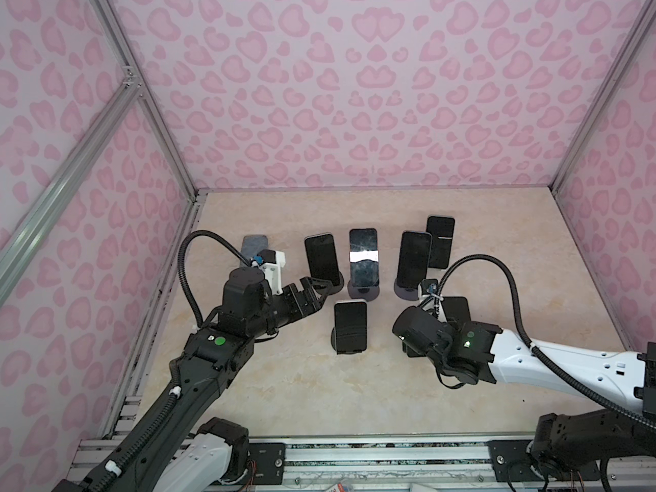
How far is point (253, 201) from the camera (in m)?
1.209
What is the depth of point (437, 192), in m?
1.236
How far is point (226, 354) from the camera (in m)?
0.551
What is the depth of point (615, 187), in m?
1.011
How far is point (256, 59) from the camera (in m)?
0.937
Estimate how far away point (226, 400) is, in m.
0.828
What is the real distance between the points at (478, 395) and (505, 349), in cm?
35.5
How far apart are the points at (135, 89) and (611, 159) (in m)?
1.228
